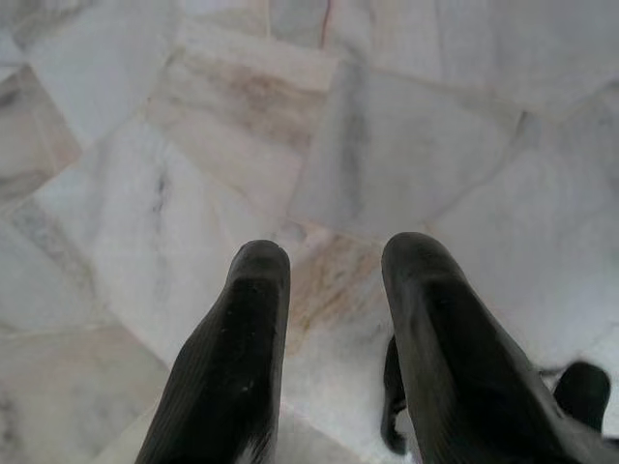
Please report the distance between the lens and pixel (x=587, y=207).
As far as I can tell, pixel (x=587, y=207) is 0.655 m from the camera.
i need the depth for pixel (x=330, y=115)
As far as I can tell, pixel (x=330, y=115) is 0.715 m from the camera.
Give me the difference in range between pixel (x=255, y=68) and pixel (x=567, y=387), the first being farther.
The difference in camera distance, pixel (x=255, y=68) minus pixel (x=567, y=387), is 0.131 m.
